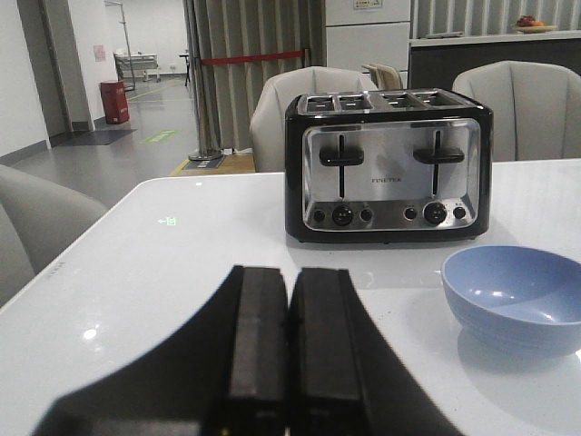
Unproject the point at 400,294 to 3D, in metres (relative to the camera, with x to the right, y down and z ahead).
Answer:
(0.117, 0.104, 0.478)

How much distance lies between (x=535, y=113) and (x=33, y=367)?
1.399 metres

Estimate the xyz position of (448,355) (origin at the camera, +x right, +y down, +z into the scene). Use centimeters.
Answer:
(13.5, 13.5, 38.5)

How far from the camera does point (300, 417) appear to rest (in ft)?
0.233

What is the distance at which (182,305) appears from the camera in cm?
47.6

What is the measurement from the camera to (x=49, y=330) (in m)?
0.447

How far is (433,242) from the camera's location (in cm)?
57.3

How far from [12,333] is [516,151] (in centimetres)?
135.3

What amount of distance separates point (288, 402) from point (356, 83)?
1519 mm

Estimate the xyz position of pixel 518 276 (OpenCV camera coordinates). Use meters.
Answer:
(0.225, 0.078, 0.444)

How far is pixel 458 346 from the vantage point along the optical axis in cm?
39.6

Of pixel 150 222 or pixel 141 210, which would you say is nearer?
pixel 150 222

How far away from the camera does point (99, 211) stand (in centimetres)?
76.4

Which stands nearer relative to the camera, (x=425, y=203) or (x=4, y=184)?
(x=425, y=203)

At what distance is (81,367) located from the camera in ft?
1.288

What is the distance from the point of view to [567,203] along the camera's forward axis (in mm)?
697

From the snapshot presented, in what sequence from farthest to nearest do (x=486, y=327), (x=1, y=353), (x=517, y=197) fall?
(x=517, y=197) > (x=1, y=353) > (x=486, y=327)

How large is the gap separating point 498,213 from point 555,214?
0.076 meters

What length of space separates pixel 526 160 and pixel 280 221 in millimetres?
995

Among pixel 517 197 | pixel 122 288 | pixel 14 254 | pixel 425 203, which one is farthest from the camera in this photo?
pixel 517 197

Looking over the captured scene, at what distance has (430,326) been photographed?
1.392ft

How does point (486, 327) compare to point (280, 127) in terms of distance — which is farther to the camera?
point (280, 127)

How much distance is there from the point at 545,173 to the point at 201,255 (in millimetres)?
653
